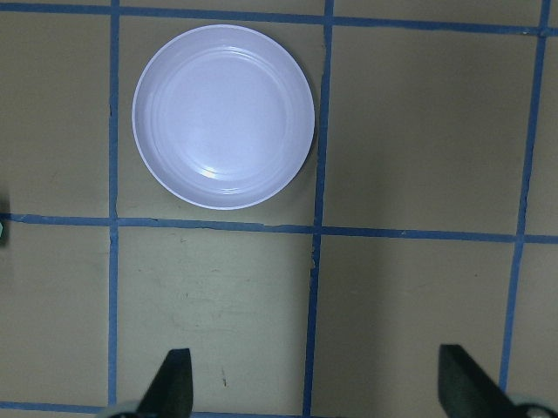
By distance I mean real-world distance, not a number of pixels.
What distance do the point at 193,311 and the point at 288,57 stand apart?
1.041ft

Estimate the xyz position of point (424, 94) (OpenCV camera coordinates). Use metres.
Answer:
(0.165, -0.134, 0.467)

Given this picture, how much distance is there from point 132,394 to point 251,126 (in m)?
0.364

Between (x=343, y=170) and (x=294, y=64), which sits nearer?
(x=294, y=64)

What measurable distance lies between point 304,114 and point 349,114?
0.056 meters

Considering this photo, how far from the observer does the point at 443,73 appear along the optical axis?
0.465 metres

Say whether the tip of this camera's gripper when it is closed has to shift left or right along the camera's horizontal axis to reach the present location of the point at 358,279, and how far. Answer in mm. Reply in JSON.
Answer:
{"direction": "right", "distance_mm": 81}

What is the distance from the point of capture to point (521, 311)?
1.618 feet

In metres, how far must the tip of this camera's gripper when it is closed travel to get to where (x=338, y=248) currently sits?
0.331

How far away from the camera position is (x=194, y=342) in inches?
19.63

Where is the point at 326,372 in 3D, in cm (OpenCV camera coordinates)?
(5.6, 20.1, 50.2)

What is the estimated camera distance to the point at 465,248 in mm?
485

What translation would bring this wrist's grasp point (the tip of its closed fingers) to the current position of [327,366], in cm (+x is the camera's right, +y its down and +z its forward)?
(4.4, 13.6, 34.1)

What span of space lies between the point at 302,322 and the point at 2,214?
38.4 centimetres

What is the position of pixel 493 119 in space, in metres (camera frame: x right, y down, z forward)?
(0.247, -0.106, 0.470)

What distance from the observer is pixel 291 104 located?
1.496ft

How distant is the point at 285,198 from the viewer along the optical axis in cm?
48.0

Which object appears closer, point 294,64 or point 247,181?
point 294,64

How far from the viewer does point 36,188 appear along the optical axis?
480mm

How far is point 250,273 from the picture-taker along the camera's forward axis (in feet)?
1.607

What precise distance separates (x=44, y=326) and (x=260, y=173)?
0.328m

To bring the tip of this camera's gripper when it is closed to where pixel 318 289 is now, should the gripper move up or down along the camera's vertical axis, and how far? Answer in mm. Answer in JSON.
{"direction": "down", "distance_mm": 39}

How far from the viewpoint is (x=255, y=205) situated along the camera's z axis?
481 mm

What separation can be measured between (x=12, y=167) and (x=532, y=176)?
615mm
